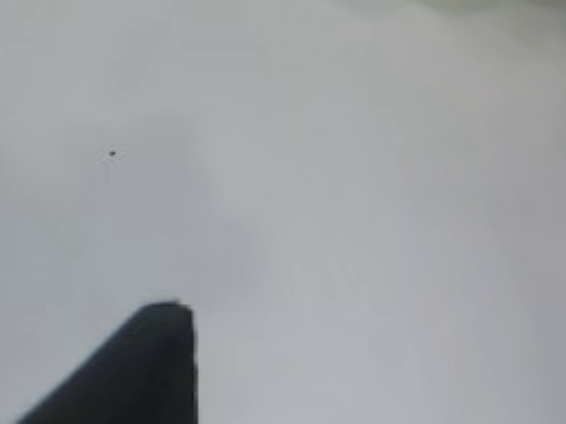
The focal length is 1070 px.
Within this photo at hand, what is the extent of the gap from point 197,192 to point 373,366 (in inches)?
2.99

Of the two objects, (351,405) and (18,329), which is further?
(18,329)

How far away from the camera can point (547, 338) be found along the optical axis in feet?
0.993

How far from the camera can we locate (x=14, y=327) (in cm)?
34.0

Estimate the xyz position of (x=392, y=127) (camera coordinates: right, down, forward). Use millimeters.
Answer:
(33, -26, 325)

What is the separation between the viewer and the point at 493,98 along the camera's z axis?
1.047 ft

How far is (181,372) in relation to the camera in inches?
4.49

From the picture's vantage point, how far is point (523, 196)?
0.311 m

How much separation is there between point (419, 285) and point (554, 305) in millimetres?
39

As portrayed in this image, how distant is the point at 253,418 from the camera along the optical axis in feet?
1.042

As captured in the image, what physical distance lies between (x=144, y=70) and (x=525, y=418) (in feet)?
0.521

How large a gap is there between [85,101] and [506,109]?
0.134 meters

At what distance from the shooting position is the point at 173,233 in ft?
1.095

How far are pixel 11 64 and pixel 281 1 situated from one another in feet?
0.297

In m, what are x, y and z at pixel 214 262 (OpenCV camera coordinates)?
(-0.020, 0.015, 0.329)

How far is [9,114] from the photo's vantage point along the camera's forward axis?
35.4 centimetres

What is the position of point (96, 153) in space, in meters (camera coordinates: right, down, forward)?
(-0.058, -0.019, 0.345)

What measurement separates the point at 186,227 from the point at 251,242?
0.070ft

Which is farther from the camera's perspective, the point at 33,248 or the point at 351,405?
the point at 33,248

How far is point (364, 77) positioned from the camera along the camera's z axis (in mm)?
330
